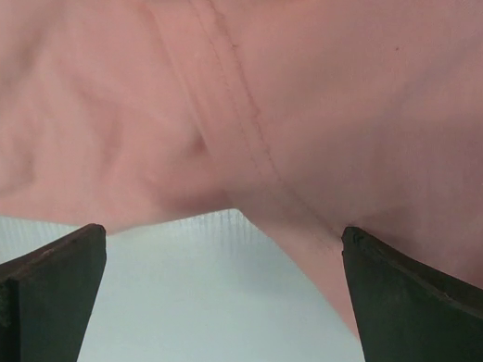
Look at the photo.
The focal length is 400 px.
**lateral offset of the pink cloth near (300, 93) from the gripper fingers (meters)? Format: JSON Count right as positive.**
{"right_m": 0.029}

**After going 0.074 m forward, am I still short of the pink cloth? Format: JSON**
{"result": false}

